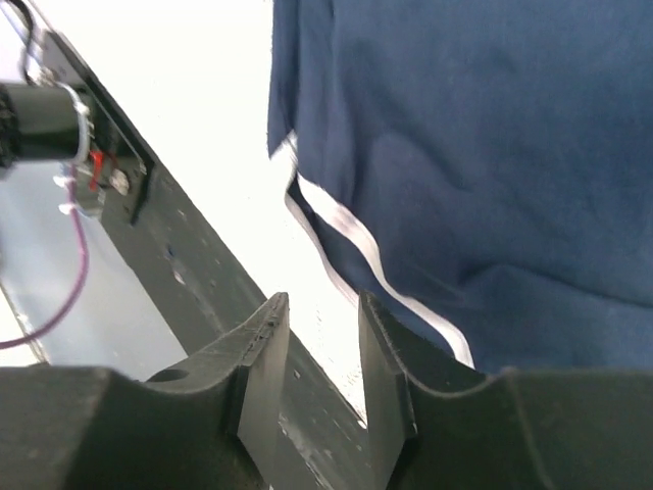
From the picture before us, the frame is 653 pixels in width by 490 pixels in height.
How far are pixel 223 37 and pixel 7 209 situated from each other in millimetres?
561

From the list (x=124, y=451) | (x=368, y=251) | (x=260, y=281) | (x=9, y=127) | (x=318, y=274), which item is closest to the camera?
(x=124, y=451)

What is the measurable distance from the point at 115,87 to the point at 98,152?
0.061m

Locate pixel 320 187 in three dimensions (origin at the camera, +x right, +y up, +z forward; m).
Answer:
(-0.003, 0.029, 0.191)

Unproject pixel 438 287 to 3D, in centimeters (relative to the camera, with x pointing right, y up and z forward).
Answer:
(4.6, -1.6, 16.7)

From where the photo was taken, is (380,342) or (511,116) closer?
(380,342)

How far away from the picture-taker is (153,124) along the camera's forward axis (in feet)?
0.949

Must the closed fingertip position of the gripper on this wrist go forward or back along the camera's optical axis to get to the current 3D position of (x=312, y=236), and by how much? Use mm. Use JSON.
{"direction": "forward", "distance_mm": 66}

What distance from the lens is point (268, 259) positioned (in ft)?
0.795

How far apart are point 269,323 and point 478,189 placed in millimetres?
90

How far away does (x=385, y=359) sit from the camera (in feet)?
0.281

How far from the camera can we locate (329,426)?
0.240 meters

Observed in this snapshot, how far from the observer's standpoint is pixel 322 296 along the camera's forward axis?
0.221m

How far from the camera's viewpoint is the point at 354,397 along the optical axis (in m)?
0.222

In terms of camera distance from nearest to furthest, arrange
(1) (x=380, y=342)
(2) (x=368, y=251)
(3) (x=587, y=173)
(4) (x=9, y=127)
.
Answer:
1. (1) (x=380, y=342)
2. (3) (x=587, y=173)
3. (2) (x=368, y=251)
4. (4) (x=9, y=127)

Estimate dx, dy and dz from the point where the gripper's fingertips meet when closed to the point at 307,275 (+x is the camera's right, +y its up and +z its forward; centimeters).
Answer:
(-0.9, 0.5, 7.5)

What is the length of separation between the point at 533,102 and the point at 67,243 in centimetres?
49.7

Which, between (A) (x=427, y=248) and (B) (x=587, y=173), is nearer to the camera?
(B) (x=587, y=173)

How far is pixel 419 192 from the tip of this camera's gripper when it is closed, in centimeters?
6.0

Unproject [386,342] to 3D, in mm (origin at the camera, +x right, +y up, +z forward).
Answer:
(14, -22, 96)

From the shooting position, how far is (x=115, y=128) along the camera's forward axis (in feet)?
1.046

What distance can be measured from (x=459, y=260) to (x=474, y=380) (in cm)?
9.4

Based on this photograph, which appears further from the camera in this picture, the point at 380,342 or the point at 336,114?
the point at 336,114

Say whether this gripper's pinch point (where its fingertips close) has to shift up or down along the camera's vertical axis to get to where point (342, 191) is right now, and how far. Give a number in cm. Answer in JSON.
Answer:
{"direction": "up", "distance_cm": 4.6}

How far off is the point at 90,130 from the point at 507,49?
33.0 cm

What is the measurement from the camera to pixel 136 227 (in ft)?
1.125

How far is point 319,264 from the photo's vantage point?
0.217 meters
